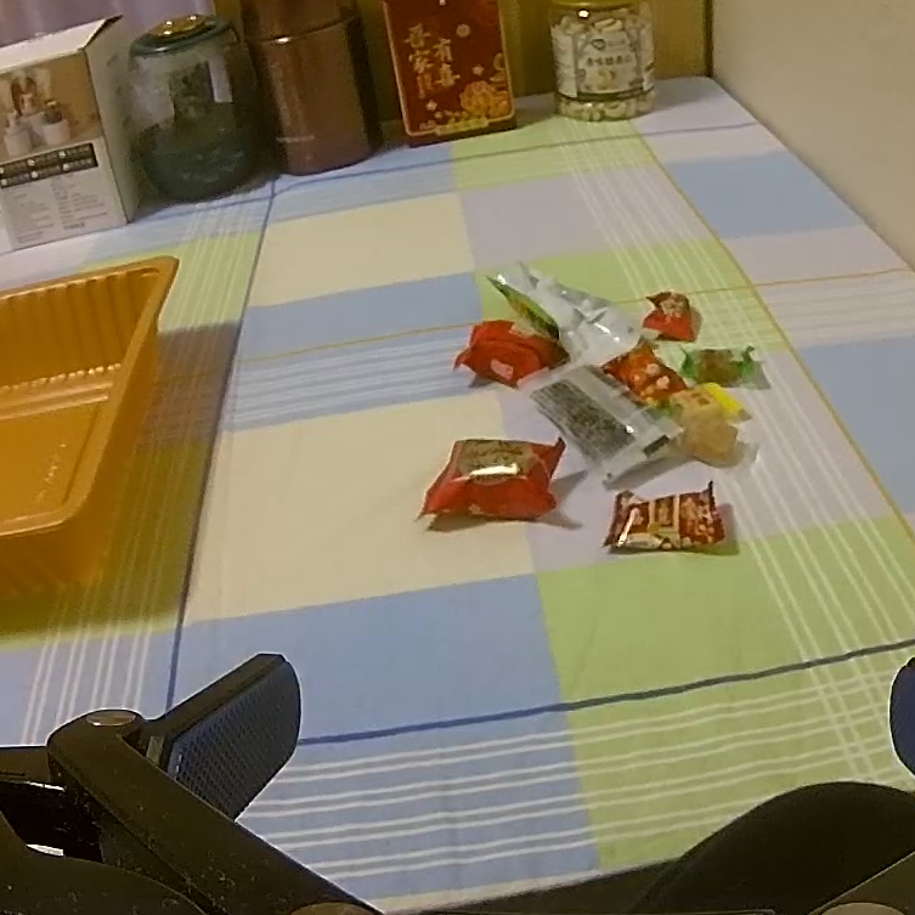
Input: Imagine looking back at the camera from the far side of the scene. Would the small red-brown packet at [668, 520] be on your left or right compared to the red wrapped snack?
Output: left
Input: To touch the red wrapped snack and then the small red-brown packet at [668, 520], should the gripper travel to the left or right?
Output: right
